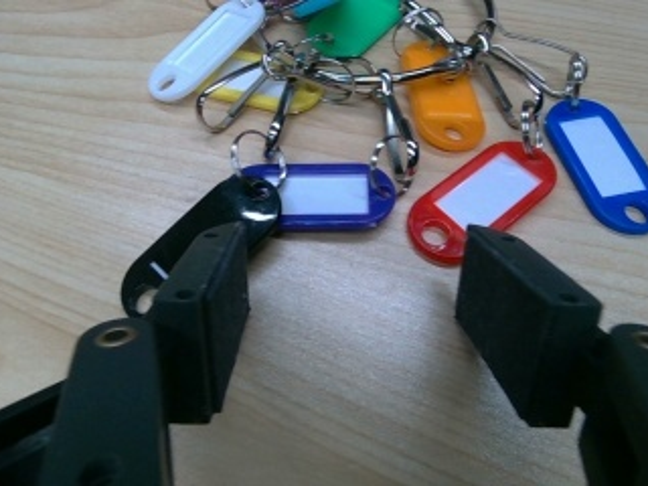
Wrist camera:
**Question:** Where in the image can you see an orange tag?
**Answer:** (442, 98)

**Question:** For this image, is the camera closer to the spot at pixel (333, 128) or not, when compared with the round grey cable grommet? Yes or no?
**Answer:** I'd need a view that shows the round grey cable grommet, and this one doesn't.

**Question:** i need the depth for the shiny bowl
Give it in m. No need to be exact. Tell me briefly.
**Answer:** I can't find the shiny bowl in this picture.

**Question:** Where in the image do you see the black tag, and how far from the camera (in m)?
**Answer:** (233, 207), 0.12 m

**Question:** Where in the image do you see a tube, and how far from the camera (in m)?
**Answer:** I can't find the tube in this picture.

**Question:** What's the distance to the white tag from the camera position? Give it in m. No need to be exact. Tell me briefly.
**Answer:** Approximately 0.14 m.

